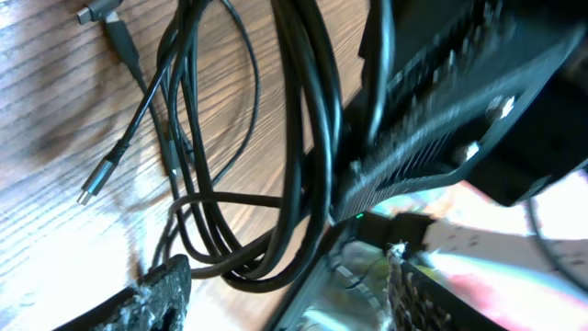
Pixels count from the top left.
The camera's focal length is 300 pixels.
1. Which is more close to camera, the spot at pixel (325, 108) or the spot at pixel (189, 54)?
The spot at pixel (325, 108) is in front.
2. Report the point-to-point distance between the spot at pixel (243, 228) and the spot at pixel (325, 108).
29 centimeters
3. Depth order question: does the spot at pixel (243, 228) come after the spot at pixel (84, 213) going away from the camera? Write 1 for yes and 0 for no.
1
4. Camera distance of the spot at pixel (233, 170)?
31 centimeters, roughly.
